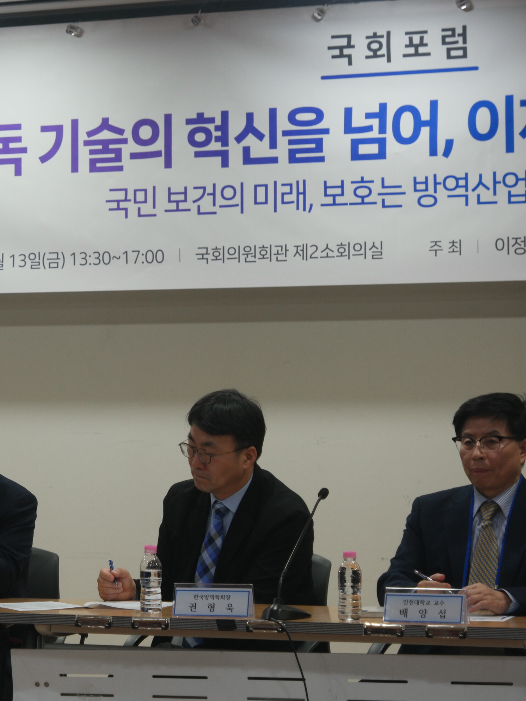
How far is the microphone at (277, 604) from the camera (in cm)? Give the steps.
Edges: (328, 489), (270, 620)
Physical span parallel to the image plane ~ 36.5 cm
Span in the image = sqrt((328 - 270)**2 + (620 - 489)**2) = 143 px
Focal length ~ 2470 px
Distance = focal length * physical span / span in the image = 2470 * 36.5 / 143 = 630.5 cm
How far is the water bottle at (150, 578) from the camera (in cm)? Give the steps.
Edges: (150, 545), (150, 612)
Physical span parallel to the image plane ~ 17.3 cm
Span in the image = 612 - 545 = 67 px
Distance = focal length * physical span / span in the image = 2470 * 17.3 / 67 = 637.8 cm
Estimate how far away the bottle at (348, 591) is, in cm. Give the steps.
Edges: (350, 551), (349, 622)
Physical span parallel to the image plane ~ 17.3 cm
Span in the image = sqrt((350 - 349)**2 + (622 - 551)**2) = 71 px
Distance = focal length * physical span / span in the image = 2470 * 17.3 / 71 = 601.8 cm
